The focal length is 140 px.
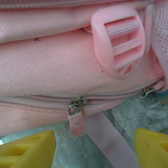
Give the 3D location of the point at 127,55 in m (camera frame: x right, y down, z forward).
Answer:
(0.029, -0.019, 0.089)

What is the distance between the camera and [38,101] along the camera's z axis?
0.10 m

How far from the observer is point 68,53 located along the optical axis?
0.281 feet

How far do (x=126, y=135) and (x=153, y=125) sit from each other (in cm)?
3.5

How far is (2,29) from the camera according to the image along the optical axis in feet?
0.23

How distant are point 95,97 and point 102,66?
0.03 m

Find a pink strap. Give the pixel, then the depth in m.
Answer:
[103, 140], 0.146 m

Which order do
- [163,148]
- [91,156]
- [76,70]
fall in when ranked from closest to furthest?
1. [163,148]
2. [76,70]
3. [91,156]

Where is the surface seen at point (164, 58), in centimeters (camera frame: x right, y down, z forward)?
(6.1, -1.9, 9.9)

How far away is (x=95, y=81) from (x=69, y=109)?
1.17 inches

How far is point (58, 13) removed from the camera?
0.07 meters

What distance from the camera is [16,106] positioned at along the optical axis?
0.324 ft

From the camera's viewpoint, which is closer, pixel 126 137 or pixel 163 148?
pixel 163 148

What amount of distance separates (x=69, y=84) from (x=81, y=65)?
0.049ft

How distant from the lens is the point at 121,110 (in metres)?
0.15

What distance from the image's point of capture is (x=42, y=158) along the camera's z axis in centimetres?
7.6

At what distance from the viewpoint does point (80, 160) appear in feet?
0.46

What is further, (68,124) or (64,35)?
(68,124)
